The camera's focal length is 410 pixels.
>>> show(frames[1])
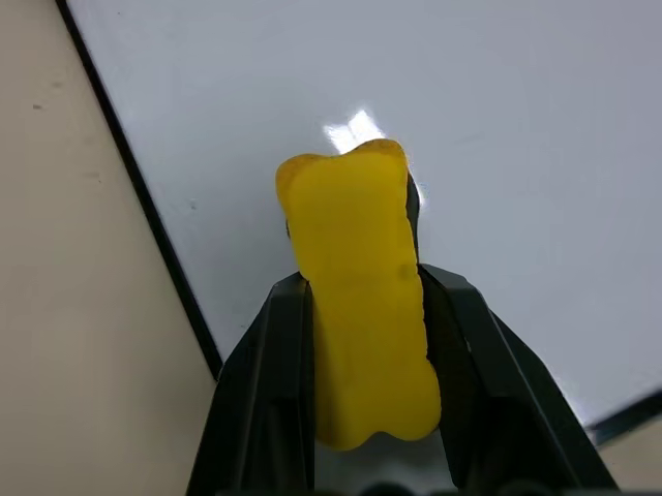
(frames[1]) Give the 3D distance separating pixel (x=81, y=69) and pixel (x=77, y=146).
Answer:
1.0 inches.
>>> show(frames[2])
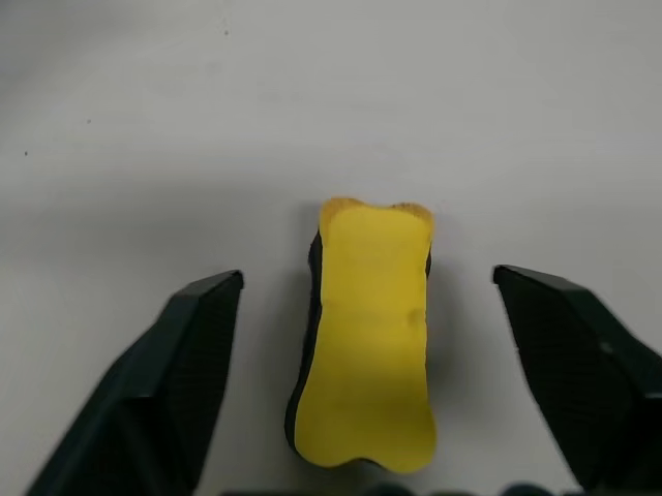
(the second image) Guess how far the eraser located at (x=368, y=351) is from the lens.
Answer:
4.1 inches.
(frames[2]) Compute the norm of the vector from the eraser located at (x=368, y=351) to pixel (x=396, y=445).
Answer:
0.9 inches.
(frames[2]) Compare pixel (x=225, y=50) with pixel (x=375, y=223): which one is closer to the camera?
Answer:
Pixel (x=375, y=223).
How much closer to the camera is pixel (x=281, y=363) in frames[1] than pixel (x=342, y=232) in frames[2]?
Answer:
2.1 inches.
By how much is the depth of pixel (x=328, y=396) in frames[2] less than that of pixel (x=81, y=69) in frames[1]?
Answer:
1.1 inches.
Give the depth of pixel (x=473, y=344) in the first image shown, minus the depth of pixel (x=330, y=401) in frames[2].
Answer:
-1.2 inches.
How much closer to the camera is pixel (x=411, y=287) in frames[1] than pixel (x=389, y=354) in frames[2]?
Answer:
0.9 inches.
